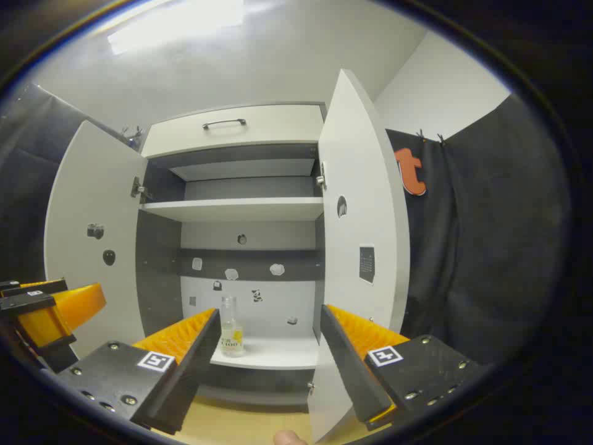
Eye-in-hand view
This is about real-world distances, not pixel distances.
distance the point at column 297, row 84 to the point at column 160, row 275:
184.0 centimetres
the point at column 160, row 275 distance from lens:
46.4 centimetres
measured depth of the point at column 277, row 278:
64.4 centimetres
distance from camera to the point at column 341, row 266:
30.7 centimetres
depth at the point at column 173, row 209:
43.0 centimetres
more distant: the point at column 297, row 84 or the point at column 118, row 170:
the point at column 297, row 84
